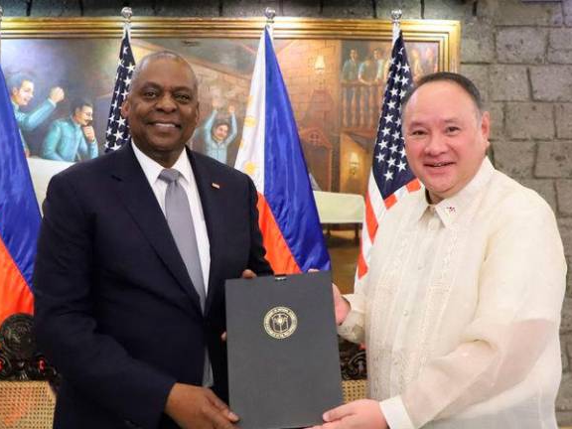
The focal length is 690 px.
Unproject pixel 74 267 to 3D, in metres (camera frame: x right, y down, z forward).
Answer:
(-0.57, 0.14, 1.84)

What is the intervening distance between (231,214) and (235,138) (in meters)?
2.22

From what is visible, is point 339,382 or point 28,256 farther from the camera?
point 28,256

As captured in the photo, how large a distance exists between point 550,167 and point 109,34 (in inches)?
115

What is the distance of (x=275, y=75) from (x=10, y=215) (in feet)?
5.58

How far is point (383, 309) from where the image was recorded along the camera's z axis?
2.02 m

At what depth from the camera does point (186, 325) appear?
1.90m

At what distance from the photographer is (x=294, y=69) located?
4.29m

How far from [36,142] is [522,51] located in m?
3.11

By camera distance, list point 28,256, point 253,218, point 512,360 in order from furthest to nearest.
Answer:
point 28,256, point 253,218, point 512,360

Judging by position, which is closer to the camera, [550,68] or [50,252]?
[50,252]

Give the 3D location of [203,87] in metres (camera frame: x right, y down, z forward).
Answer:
(-0.51, -0.78, 4.22)

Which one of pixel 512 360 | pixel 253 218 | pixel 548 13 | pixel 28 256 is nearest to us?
pixel 512 360

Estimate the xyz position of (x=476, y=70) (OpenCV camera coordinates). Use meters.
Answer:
(1.21, -0.92, 4.45)

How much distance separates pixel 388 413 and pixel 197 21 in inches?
120

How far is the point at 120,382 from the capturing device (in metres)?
1.78

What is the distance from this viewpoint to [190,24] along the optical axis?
4207mm

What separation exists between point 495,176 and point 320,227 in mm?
2080

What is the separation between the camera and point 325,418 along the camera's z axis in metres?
1.82

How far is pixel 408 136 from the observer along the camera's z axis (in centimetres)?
198

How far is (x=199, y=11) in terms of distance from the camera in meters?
4.28

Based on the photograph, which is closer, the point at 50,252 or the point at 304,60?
the point at 50,252

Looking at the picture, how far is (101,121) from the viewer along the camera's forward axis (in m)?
4.15
